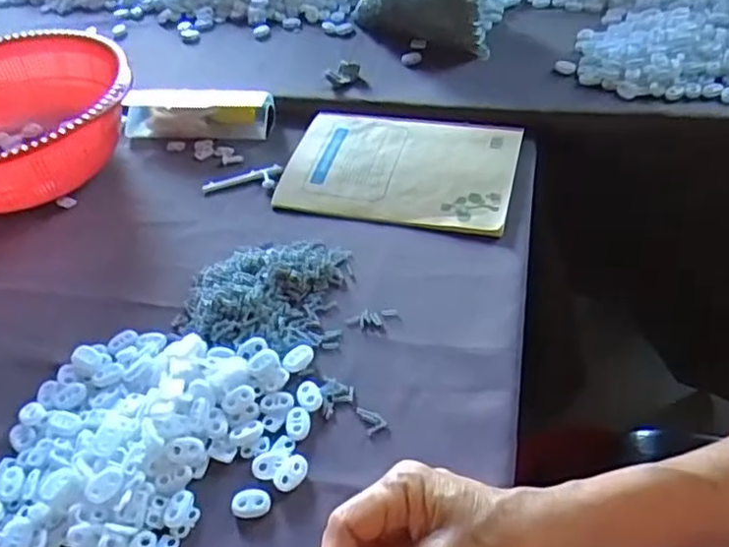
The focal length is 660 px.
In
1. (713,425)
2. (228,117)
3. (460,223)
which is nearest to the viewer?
(460,223)

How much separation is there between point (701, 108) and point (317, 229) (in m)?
0.38

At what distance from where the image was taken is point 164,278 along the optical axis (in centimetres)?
55.2

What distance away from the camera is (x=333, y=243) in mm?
558

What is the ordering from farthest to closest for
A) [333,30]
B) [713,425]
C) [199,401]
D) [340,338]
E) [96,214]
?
[713,425], [333,30], [96,214], [340,338], [199,401]

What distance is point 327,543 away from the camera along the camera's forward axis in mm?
318

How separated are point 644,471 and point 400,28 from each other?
1.892 ft

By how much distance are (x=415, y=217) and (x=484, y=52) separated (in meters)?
0.28

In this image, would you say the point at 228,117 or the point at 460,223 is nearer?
the point at 460,223

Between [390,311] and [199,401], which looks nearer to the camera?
[199,401]

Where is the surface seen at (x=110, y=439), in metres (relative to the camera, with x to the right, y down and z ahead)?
(-0.159, 0.103, 0.421)

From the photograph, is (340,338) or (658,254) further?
(658,254)

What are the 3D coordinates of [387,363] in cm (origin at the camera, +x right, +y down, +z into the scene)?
(1.6, 6.3, 46.5)

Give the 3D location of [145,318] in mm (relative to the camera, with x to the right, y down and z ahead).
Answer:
(-172, 34, 523)

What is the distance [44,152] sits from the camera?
56.9 centimetres

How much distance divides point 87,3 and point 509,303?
31.85 inches

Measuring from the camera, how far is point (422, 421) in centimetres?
42.9

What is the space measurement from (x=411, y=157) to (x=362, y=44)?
239 mm

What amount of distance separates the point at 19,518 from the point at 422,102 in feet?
1.64

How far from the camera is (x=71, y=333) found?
1.683 feet

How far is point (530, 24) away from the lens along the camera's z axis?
30.74 inches

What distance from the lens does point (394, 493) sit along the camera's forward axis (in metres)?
0.32

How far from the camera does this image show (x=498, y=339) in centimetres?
46.5
